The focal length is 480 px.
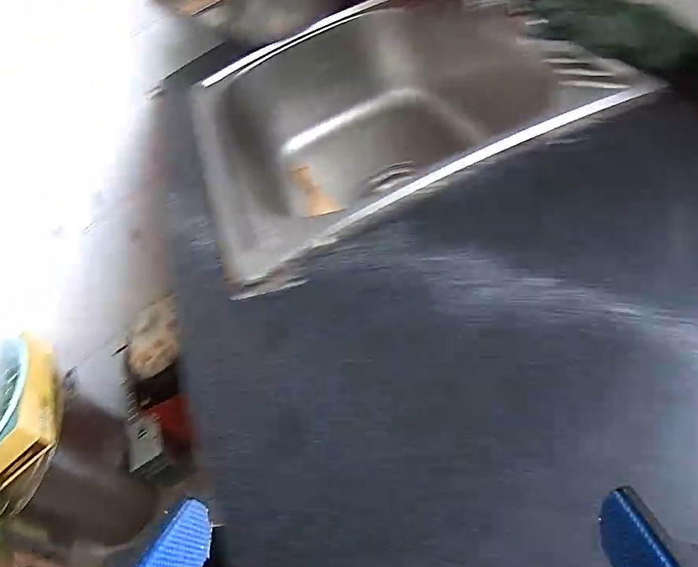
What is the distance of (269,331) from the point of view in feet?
1.031

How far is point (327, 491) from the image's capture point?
0.233 metres

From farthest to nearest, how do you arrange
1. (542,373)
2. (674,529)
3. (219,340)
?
(219,340)
(542,373)
(674,529)

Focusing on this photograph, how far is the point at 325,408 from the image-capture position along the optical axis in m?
0.264

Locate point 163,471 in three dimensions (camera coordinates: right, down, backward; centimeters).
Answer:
(-54.4, 51.0, -122.1)

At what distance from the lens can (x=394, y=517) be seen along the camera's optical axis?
212 mm

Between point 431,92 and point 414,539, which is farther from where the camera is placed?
point 431,92

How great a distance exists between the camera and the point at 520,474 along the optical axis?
204 mm

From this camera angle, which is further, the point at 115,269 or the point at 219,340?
the point at 115,269

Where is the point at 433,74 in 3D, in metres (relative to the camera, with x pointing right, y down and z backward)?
(0.125, -0.340, -0.713)

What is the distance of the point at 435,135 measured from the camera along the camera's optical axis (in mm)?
685

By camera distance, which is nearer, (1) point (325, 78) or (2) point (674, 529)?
(2) point (674, 529)

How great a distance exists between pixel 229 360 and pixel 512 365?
18.1 centimetres

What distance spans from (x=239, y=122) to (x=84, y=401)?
0.884m

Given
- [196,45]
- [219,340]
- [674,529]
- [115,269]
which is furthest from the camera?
[115,269]

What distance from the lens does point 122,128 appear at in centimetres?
89.9

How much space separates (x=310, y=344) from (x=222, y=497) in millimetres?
107

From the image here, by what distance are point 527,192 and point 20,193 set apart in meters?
1.042

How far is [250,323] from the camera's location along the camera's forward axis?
1.065 feet

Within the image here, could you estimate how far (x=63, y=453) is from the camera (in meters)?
0.950

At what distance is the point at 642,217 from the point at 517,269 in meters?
0.097

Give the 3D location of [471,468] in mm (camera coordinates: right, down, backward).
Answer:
(59, 89, -214)

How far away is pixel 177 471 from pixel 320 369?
1.144m
